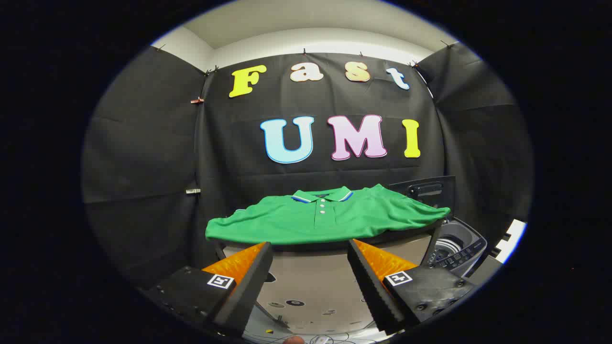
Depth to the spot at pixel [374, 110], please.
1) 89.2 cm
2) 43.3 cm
1) 89.2 cm
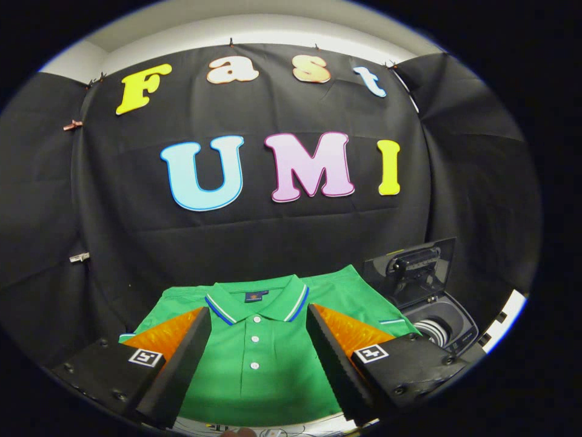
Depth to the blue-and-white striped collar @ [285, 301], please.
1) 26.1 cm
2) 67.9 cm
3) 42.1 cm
1) 26.1 cm
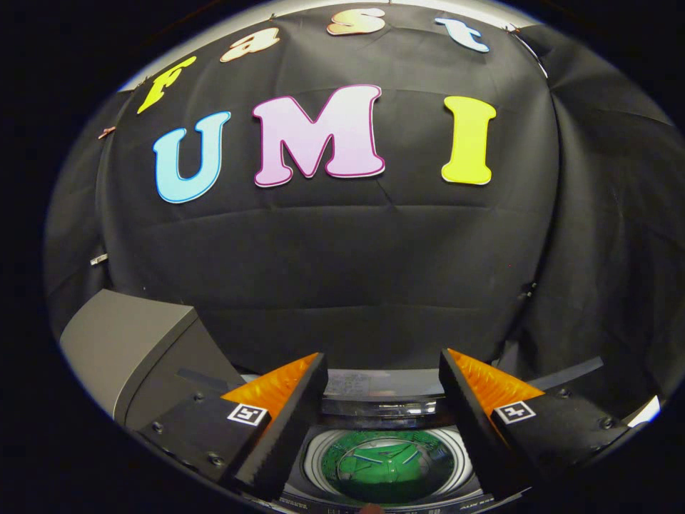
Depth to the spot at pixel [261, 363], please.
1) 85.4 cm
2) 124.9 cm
1) 85.4 cm
